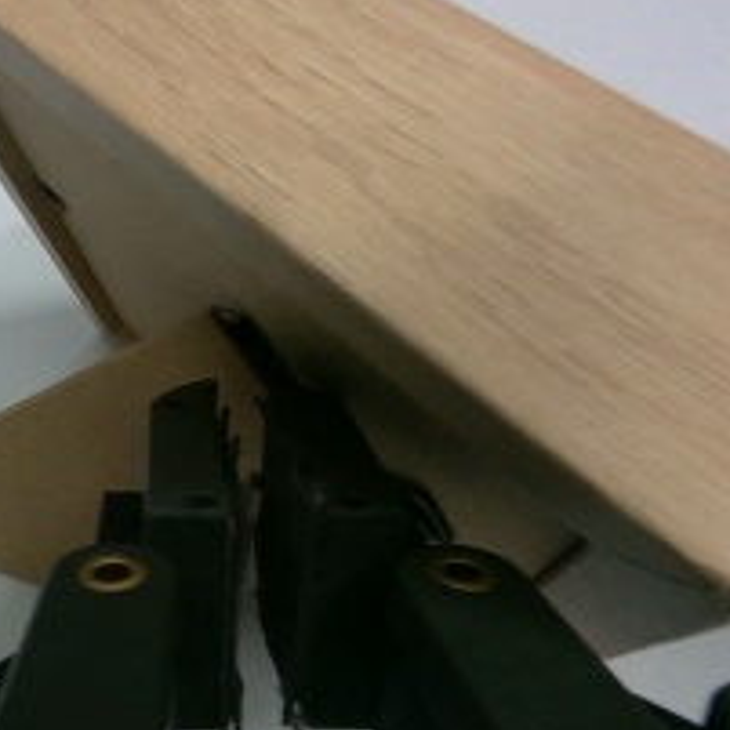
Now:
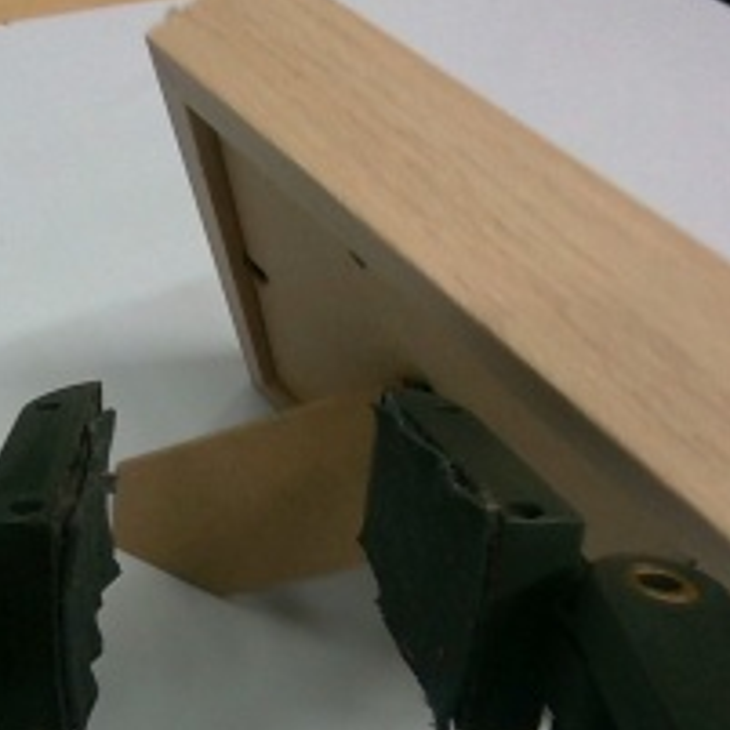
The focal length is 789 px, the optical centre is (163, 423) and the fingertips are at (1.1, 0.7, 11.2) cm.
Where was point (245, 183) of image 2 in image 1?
out of view
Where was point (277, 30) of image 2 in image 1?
out of view
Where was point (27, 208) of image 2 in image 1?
out of view
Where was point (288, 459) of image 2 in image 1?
[98, 430]
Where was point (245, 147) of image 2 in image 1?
out of view
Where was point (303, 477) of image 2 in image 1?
[124, 449]
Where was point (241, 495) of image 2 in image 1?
[60, 479]
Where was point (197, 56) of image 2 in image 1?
out of view
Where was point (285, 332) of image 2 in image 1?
[104, 264]
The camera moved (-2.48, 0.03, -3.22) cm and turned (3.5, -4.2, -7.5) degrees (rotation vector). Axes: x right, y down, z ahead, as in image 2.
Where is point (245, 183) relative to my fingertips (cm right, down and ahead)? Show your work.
Match in image 1: out of view, so can't triangulate
Depth ~ 14.6 cm
Right of the camera = (x - centre x) * depth / focal length = (245 - 163) * 14.6 / 789 = 1.5 cm
Down from the camera = (y - centre y) * depth / focal length = (183 - 423) * 14.6 / 789 = -4.4 cm
From the fingertips = (right, down, depth) - fingertips = (1.5, -4.4, 14.6) - (1.1, 0.7, 11.2) = (0.4, -5.1, 3.4) cm
Between the fingers? no
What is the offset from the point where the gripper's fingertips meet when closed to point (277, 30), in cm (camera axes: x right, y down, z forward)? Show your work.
Match in image 1: out of view, so can't triangulate
Depth ~ 12.5 cm
Right of the camera = (x - centre x) * depth / focal length = (277 - 163) * 12.5 / 789 = 1.8 cm
Down from the camera = (y - centre y) * depth / focal length = (30 - 423) * 12.5 / 789 = -6.2 cm
From the fingertips = (right, down, depth) - fingertips = (1.8, -6.2, 12.5) - (1.1, 0.7, 11.2) = (0.7, -6.9, 1.3) cm
Between the fingers? no
